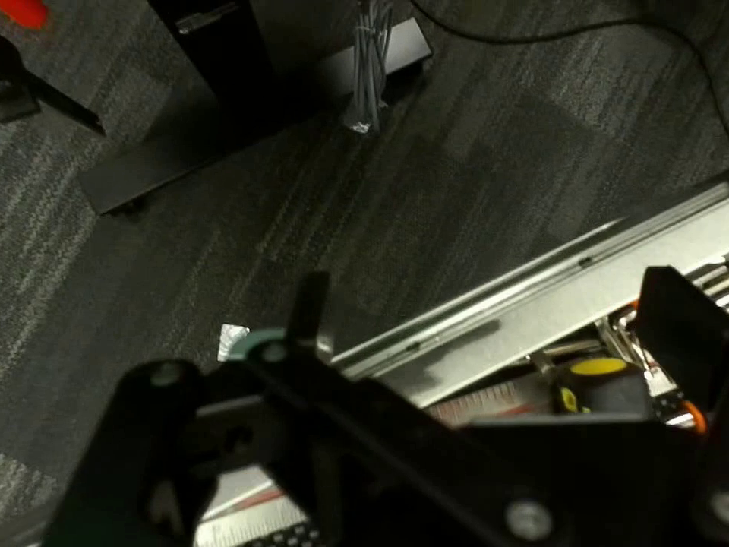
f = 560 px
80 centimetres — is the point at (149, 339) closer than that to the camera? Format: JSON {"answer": false}
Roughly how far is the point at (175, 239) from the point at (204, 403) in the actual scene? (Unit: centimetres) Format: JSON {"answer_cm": 108.1}
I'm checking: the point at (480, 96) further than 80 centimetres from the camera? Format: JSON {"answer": true}
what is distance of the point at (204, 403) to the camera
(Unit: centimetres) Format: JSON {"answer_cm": 9.7}
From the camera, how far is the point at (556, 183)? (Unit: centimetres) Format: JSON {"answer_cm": 113.9}
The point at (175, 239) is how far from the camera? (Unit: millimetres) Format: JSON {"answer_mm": 1119}
